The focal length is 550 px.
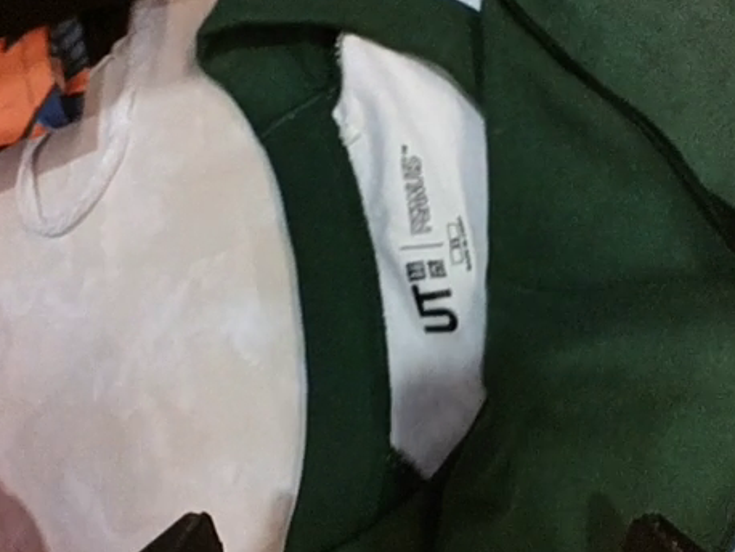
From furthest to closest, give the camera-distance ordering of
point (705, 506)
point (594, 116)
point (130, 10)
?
point (130, 10) > point (594, 116) > point (705, 506)

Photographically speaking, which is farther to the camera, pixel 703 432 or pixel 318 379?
pixel 318 379

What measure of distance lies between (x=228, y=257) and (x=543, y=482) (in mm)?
110

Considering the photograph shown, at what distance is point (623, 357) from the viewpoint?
0.424 ft

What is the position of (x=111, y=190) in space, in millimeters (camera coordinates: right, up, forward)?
(-89, 29, 174)

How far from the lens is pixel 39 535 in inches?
6.46

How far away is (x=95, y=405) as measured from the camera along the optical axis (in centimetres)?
16.5

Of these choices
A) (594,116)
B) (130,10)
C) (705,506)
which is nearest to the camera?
(705,506)

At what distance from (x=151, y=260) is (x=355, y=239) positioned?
68 mm

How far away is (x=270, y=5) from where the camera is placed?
160mm

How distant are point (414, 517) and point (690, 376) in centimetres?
8.2

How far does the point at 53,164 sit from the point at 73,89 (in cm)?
3.1

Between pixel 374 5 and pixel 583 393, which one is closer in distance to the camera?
pixel 583 393

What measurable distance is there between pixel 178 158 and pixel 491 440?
12.9 centimetres

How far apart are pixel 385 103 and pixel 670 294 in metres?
0.098

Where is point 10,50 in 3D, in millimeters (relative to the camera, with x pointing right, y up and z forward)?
(-122, 74, 147)

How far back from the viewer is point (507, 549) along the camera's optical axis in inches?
5.06

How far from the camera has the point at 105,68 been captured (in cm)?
18.2

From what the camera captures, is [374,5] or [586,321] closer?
[586,321]

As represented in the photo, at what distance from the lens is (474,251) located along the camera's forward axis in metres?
0.148

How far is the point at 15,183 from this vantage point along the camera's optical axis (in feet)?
0.603

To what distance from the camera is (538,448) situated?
131mm

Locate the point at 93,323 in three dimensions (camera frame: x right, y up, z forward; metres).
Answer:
(-0.092, -0.016, 0.168)
